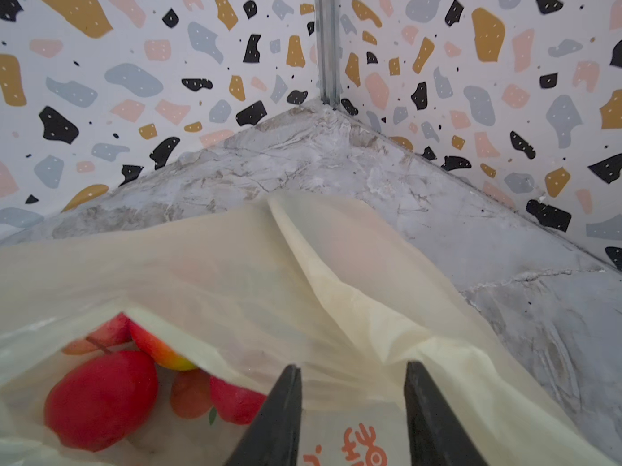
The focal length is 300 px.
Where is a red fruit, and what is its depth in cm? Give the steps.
Position in the image: (99, 403)
Edge pixels: (82, 364), (125, 436)
Size in the image = √((125 - 82)² + (436 - 364)²) = 84 px
Real size ≈ 5.5 cm
Depth = focal length · real size / size in the image = 300 · 5.5 / 84 = 19.6 cm
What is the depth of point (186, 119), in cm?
46.1
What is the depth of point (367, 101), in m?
0.558
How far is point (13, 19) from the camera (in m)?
0.299
